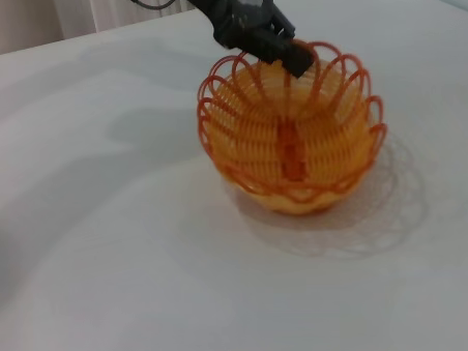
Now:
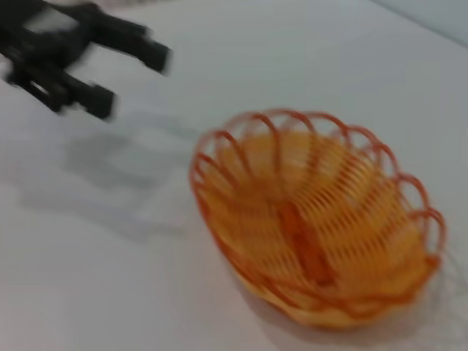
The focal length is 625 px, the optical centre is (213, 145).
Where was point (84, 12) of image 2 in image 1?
moved
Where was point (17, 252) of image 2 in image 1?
[94, 236]
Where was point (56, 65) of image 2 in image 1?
moved
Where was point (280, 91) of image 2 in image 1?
hidden
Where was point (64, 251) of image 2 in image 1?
[138, 234]
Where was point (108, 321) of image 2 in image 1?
[183, 296]
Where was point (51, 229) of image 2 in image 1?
[125, 215]
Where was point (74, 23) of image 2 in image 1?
moved
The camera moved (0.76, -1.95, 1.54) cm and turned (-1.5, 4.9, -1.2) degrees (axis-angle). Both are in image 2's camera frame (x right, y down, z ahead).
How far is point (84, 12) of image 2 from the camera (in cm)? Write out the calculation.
In image 1: it moved, so can't triangulate
Depth by eye ≈ 41.9 cm
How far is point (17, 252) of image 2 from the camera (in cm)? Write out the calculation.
In image 1: (94, 236)
Lens distortion: small
With the camera's turn undone = (94, 236) rotated by (1.5, -4.9, 1.2) degrees = (36, 218)
Disparity in y = 218 − 252 = -34 px
Pixels from centre = 218 − 145 = 73 px
Depth = (focal length × move down − pixels from centre × move ahead) / disparity = (625 × (-1.95) − 73 × 1.54) / (-34) = (-1218.75 − 112.42) / (-34) = -1331.17 / (-34) = 39.2 cm
